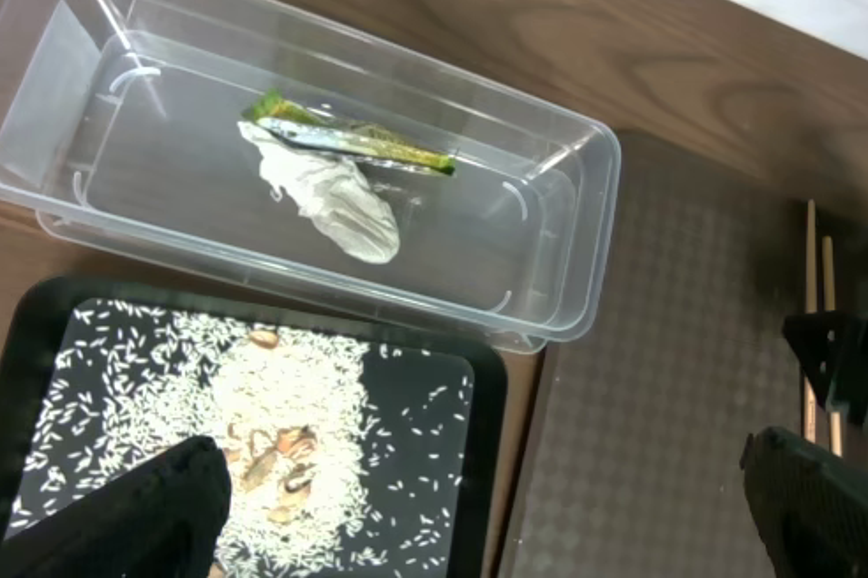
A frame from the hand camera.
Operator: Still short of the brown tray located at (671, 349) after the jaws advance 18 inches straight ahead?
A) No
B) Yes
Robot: A)
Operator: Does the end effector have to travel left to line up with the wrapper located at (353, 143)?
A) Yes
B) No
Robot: A)
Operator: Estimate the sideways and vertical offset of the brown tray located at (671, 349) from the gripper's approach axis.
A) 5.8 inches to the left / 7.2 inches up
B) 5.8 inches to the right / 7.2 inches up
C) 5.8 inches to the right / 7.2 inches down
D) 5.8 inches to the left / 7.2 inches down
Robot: C)
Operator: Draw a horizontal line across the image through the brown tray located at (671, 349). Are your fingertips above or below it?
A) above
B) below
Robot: B)
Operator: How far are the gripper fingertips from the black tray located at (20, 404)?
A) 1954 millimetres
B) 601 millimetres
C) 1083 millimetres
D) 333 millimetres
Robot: D)
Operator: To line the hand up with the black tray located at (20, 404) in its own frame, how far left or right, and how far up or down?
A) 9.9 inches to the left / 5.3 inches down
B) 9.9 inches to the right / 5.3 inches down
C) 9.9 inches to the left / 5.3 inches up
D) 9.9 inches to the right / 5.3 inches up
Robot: A)
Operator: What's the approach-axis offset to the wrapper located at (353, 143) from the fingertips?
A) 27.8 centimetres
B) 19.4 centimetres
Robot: A)
